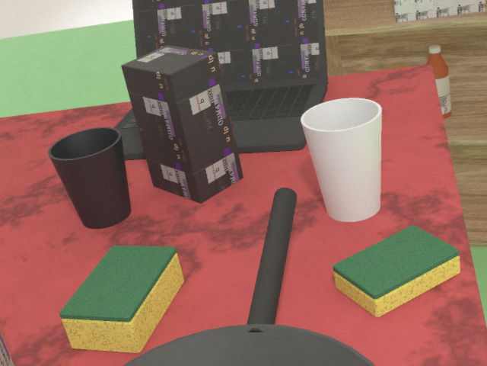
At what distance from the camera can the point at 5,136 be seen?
3.960ft

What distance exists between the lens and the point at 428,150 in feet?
2.959

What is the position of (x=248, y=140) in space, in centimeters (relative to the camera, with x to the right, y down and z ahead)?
(0.6, -5.4, 99.3)

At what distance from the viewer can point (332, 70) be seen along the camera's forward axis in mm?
2227

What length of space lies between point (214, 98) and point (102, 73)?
3.509 meters

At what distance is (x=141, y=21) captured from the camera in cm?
120.1

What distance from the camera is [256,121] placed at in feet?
3.423

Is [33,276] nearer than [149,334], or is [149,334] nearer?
[149,334]

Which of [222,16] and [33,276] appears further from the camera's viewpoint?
[222,16]

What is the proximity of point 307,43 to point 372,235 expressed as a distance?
17.52 inches

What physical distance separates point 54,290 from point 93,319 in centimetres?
13.7

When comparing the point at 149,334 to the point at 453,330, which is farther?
the point at 149,334

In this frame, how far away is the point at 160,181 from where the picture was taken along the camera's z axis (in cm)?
93.2

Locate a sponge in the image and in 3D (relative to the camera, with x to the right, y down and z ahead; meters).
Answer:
[396, 270], at (0.132, 0.075, 0.661)

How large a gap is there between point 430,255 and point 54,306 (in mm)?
364

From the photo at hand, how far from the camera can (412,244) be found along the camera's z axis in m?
0.692

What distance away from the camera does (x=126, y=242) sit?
841 millimetres

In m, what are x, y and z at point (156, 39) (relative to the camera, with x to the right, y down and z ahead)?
(-0.135, -0.223, 1.196)
